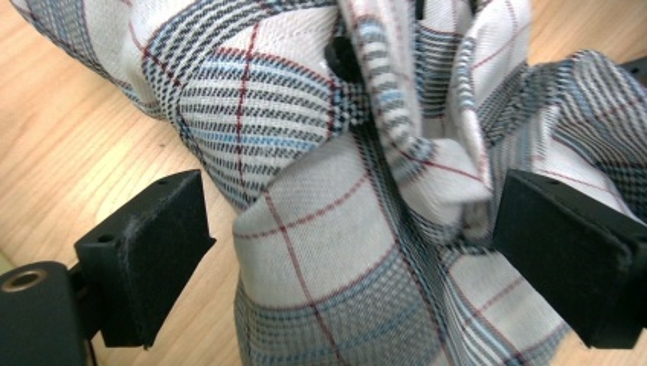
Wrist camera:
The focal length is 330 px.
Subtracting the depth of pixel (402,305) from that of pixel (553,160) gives 4 centimeters.
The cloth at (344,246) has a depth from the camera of 8 centimeters.
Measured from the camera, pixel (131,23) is 9 centimeters away.
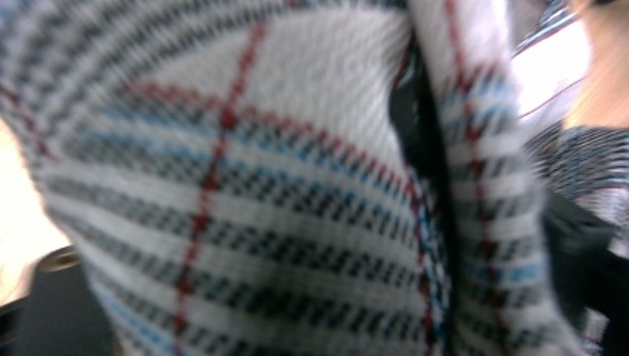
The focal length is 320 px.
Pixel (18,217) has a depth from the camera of 13 centimeters.
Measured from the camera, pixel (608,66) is 18 centimeters away.
